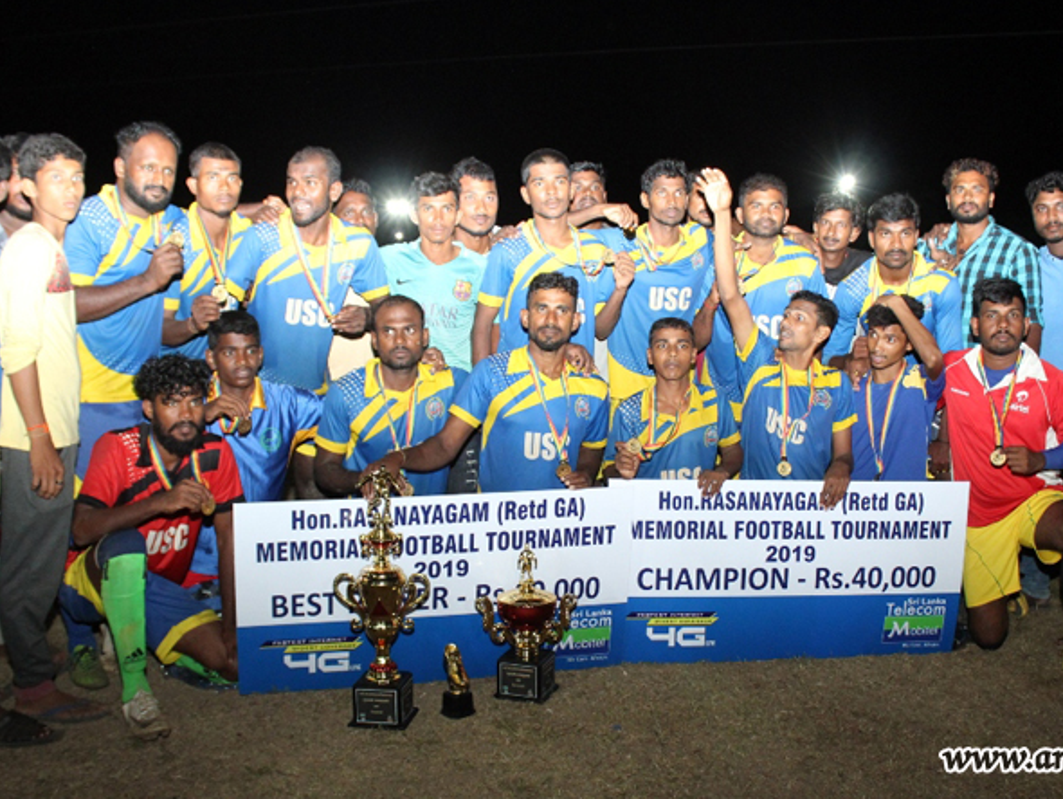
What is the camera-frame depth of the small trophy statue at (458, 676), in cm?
467.6
